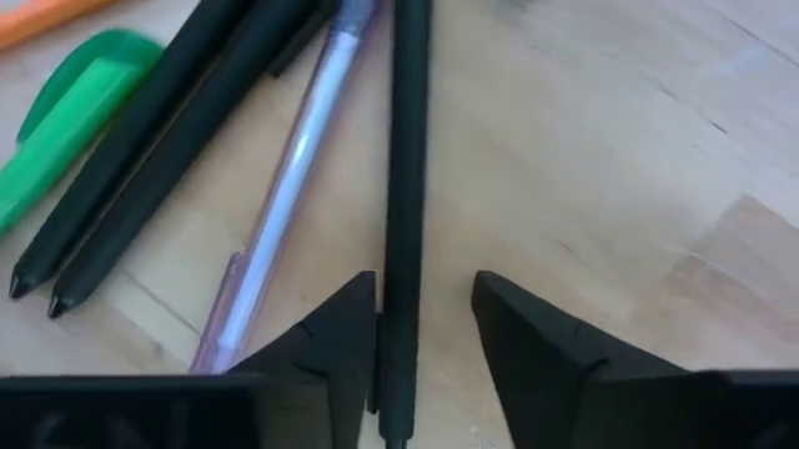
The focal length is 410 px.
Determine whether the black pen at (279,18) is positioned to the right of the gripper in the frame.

no

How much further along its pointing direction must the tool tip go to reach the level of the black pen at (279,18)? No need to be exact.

0.01 m

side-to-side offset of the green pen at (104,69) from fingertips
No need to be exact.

left by 0.09 m

